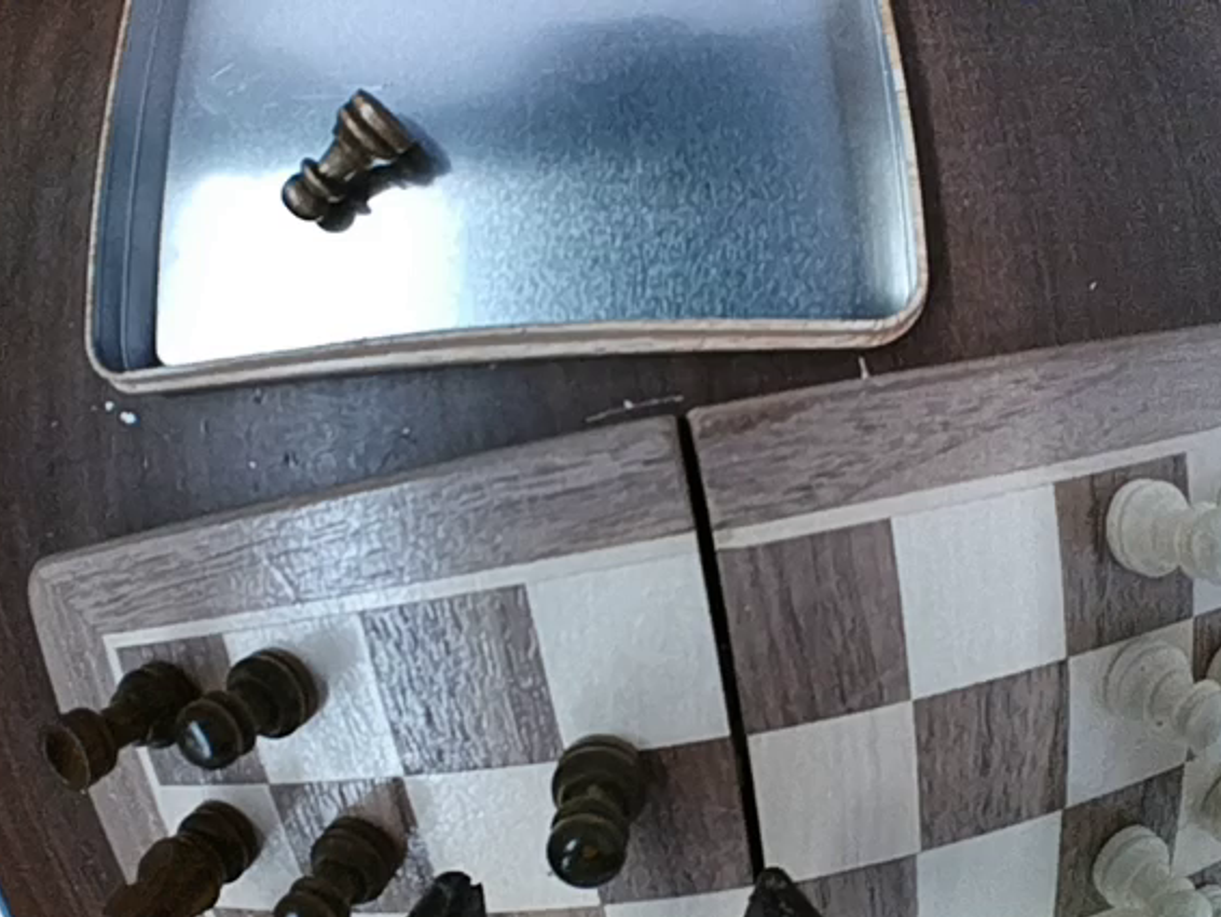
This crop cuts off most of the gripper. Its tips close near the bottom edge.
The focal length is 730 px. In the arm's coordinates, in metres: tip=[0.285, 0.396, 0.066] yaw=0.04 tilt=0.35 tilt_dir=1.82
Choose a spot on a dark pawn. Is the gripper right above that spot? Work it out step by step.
Dark pawn: at (600, 777)
Going straight down, the gripper lands at: (613, 896)
Error right in the picture ~ -0.002 m
Error up in the picture ~ 0.013 m
Picture right, in the arm's axes = (cos(yaw), sin(yaw)) = (cos(0.04), sin(0.04)) = (0.999, 0.040)
Picture up, in the arm's axes = (-sin(yaw), cos(yaw)) = (-0.040, 0.999)
Move = error right * picture right + error up * picture up = -0.002 * (0.999, 0.040) + 0.013 * (-0.040, 0.999) = (-0.003, 0.013) m
Goal = tip + move = (0.285, 0.396) + (-0.003, 0.013) = (0.282, 0.409) m
Length of the move = sqrt((-0.003)**2 + 0.013**2) = 0.013 m
Lined up (within 0.02 m)? 0.013 < 0.02, so yes
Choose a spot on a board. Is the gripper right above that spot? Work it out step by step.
Board: at (495, 609)
Going straight down, the gripper lands at: (613, 896)
Error right in the picture ~ -0.020 m
Error up in the picture ~ 0.038 m
Picture right, in the arm's axes = (cos(yaw), sin(yaw)) = (cos(0.04), sin(0.04)) = (0.999, 0.040)
Picture up, in the arm's axes = (-sin(yaw), cos(yaw)) = (-0.040, 0.999)
Move = error right * picture right + error up * picture up = -0.020 * (0.999, 0.040) + 0.038 * (-0.040, 0.999) = (-0.022, 0.037) m
Goal = tip + move = (0.285, 0.396) + (-0.022, 0.037) = (0.263, 0.433) m
Length of the move = sqrt((-0.022)**2 + 0.037**2) = 0.043 m
Lined up (within 0.02 m)? 0.043 >= 0.02, so no
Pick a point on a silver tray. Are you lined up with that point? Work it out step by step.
Silver tray: at (663, 173)
Going straight down, the gripper lands at: (613, 896)
Error right in the picture ~ 0.010 m
Error up in the picture ~ 0.115 m
Picture right, in the arm's axes = (cos(yaw), sin(yaw)) = (cos(0.04), sin(0.04)) = (0.999, 0.040)
Picture up, in the arm's axes = (-sin(yaw), cos(yaw)) = (-0.040, 0.999)
Move = error right * picture right + error up * picture up = 0.010 * (0.999, 0.040) + 0.115 * (-0.040, 0.999) = (0.005, 0.115) m
Goal = tip + move = (0.285, 0.396) + (0.005, 0.115) = (0.290, 0.511) m
Length of the move = sqrt(0.005**2 + 0.115**2) = 0.115 m
Lined up (within 0.02 m)? 0.115 >= 0.02, so no
